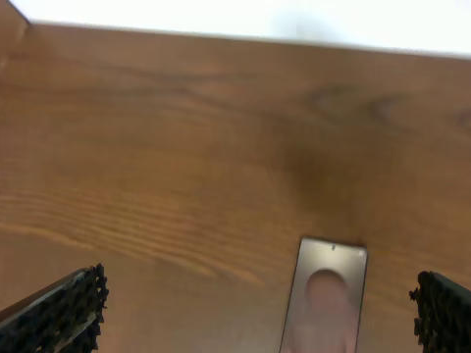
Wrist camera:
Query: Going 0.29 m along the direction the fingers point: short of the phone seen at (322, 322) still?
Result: no
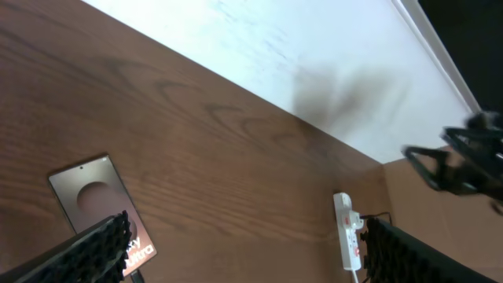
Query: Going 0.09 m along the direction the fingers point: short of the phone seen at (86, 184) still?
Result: yes
